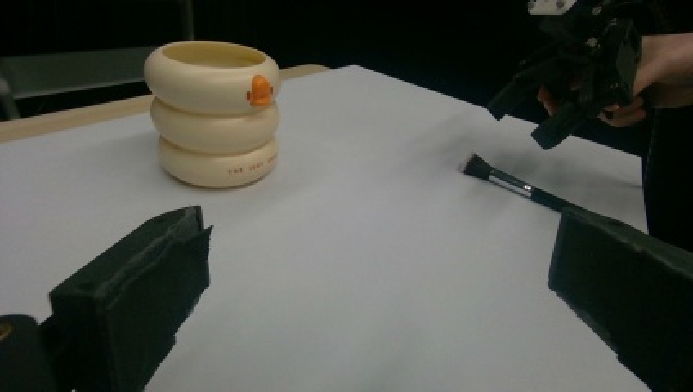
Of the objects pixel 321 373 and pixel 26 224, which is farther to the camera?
pixel 26 224

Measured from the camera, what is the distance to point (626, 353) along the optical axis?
70 mm

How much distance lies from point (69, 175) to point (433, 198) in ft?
1.03

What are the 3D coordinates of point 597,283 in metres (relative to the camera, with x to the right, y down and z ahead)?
(0.054, 0.019, 0.075)

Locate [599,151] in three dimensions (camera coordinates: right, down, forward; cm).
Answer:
(36.6, -6.5, 51.0)

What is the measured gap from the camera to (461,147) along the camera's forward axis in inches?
17.64

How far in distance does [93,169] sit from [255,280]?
0.19 metres

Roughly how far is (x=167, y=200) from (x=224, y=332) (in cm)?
13.3

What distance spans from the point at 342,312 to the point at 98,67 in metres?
1.77

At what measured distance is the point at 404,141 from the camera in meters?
0.44

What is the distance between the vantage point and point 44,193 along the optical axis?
0.26 meters

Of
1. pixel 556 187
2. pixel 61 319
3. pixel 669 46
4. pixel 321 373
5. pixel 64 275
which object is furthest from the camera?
pixel 556 187

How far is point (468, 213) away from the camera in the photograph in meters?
0.33

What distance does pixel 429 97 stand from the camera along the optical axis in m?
0.60

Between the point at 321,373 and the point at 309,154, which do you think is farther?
the point at 309,154

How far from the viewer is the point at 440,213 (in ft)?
1.06

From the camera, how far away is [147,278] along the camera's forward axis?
0.06 meters
